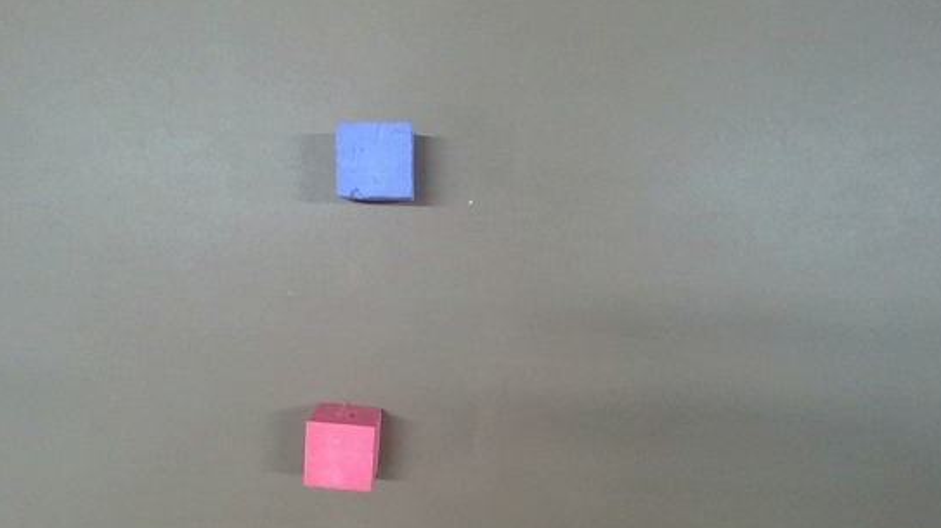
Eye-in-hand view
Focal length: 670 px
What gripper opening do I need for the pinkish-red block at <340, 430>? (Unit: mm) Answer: approximately 63 mm
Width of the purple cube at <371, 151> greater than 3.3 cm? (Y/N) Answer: Y
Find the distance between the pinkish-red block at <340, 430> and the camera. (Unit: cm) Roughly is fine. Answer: approximately 58 cm
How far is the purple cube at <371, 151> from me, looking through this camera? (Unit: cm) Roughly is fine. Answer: approximately 54 cm
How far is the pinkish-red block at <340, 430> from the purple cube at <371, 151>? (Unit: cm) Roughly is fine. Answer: approximately 23 cm
